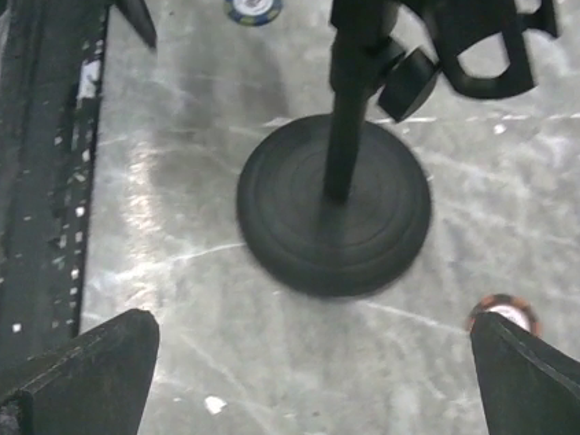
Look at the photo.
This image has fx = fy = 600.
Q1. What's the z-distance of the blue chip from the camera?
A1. 42.6 cm

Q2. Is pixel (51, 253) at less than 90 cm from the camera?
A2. yes

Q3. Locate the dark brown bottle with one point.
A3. I don't see any dark brown bottle in this image.

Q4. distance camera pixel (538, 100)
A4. 39.0 cm

